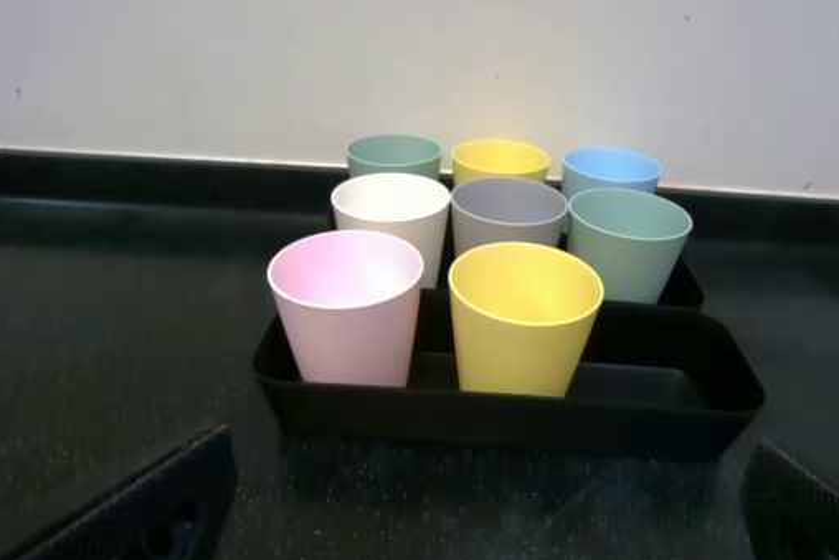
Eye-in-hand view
If the yellow cup at x=526, y=288 were packed so it is in the same image column as the pink cup at x=346, y=273, would that mean pushing it right?
Answer: No
If a vertical crop line were drawn between the pale green cup at x=393, y=149 and the yellow cup at x=526, y=288, which side, right or left, should you keep to retain the yellow cup at x=526, y=288?
Answer: Right
Which of the pale green cup at x=393, y=149 or the pink cup at x=346, y=273 could the wrist camera touch with a shorter straight move?
Answer: The pink cup
